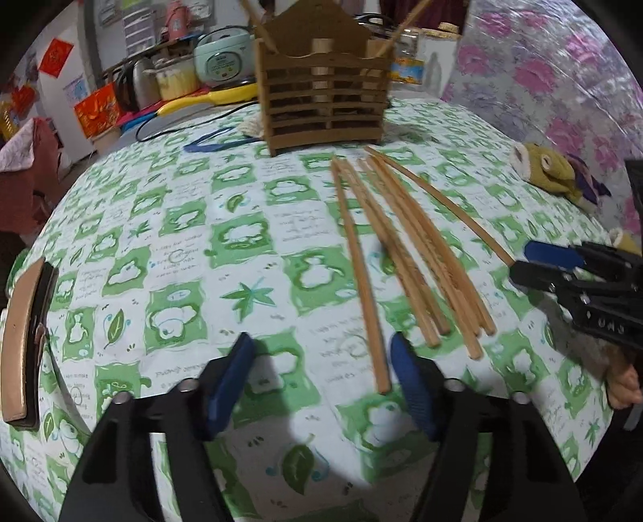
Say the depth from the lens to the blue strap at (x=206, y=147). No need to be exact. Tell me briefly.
About 0.26 m.
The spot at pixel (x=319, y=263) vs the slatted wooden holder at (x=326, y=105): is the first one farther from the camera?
nope
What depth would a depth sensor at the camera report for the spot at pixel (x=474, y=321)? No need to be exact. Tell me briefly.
0.13 m.
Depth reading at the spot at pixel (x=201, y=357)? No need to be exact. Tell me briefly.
Maybe 0.11 m.
